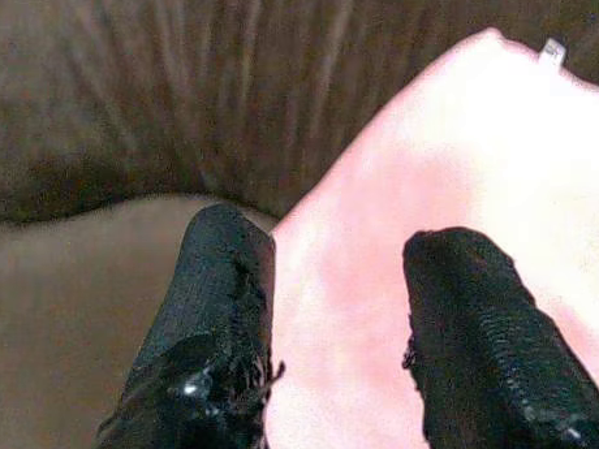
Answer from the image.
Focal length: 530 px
Q1. What's the range from the camera to pixel column 52, row 1?
A1. approximately 22.6 inches

Q2. depth of pixel column 68, row 270
A2. approximately 23.7 inches

Q3. Distance of pixel column 194, row 59 from the lens?
A3. approximately 23.6 inches

Q4. the depth at pixel column 543, row 193?
A4. approximately 9.7 inches

Q5. If I drew a straight line from pixel column 543, row 193 to pixel column 80, row 98, how long would it be?
A5. approximately 21.2 inches

Q6. the depth at pixel column 353, row 362?
A6. approximately 11.4 inches

